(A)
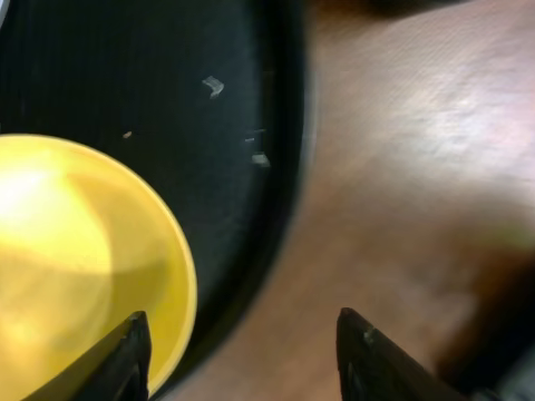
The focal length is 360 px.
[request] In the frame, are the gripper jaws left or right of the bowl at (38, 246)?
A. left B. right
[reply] B
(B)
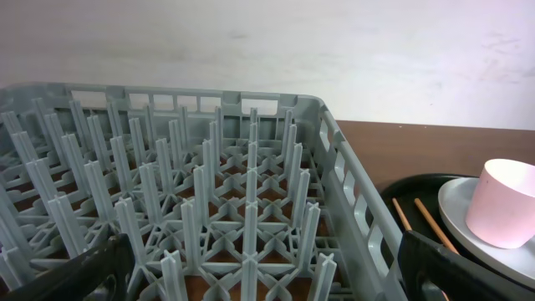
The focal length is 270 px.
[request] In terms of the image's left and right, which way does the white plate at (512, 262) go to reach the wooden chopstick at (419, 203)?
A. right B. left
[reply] B
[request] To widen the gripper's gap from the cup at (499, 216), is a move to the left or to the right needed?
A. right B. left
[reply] B
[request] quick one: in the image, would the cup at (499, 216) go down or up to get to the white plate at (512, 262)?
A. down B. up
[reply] A
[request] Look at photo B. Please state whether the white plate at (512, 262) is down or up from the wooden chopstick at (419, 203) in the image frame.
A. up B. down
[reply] B
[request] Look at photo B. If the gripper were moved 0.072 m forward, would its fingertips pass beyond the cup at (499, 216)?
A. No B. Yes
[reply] A
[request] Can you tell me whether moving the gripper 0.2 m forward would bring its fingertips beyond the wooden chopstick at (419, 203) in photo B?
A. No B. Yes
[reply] A
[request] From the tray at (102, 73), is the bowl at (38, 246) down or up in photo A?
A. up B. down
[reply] B
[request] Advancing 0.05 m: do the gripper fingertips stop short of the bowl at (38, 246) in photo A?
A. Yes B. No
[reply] A
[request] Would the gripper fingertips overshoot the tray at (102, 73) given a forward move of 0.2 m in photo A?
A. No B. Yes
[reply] B
